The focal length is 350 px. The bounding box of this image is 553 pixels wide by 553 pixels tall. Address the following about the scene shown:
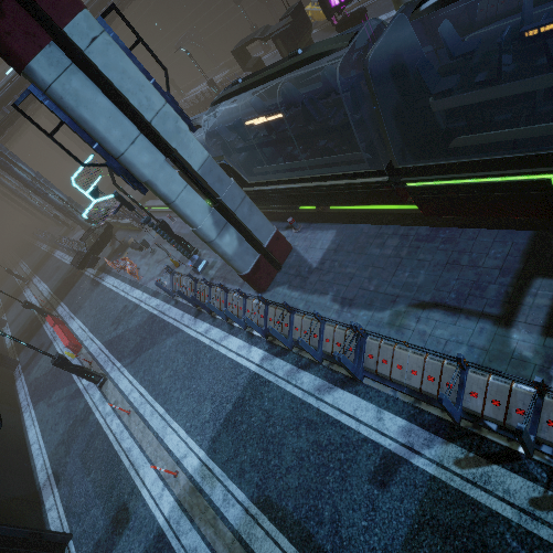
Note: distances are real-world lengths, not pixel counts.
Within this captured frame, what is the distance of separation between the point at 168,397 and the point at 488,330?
34.4ft

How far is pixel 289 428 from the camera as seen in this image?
9230mm

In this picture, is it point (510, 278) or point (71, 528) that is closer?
point (510, 278)

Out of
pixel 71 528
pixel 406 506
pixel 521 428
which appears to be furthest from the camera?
pixel 71 528

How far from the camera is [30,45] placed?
7582mm

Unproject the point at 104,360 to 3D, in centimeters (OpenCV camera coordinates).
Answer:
(-877, 427, 1739)

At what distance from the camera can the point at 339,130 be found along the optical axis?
32.2 feet

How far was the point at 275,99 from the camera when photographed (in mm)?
24952

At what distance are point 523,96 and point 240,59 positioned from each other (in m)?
20.4

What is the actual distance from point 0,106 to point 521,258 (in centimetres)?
3595

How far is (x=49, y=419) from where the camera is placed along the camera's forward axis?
17.1 m

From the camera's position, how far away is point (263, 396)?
10353mm

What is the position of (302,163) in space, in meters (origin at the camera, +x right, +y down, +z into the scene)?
(0.84, -3.70, 11.86)

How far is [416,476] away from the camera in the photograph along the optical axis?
7.04 metres

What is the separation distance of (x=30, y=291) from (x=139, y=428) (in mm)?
30835

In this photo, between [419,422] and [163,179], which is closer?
[419,422]

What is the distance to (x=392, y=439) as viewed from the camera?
7.69 m

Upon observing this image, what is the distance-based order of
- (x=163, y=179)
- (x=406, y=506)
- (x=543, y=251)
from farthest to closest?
(x=163, y=179)
(x=543, y=251)
(x=406, y=506)

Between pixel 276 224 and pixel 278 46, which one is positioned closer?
pixel 276 224

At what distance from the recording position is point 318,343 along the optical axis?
9750 millimetres

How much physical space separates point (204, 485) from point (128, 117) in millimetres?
10213

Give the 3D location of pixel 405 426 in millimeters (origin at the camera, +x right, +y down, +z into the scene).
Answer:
(2781, 3268, 7700)

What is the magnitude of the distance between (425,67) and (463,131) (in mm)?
2921
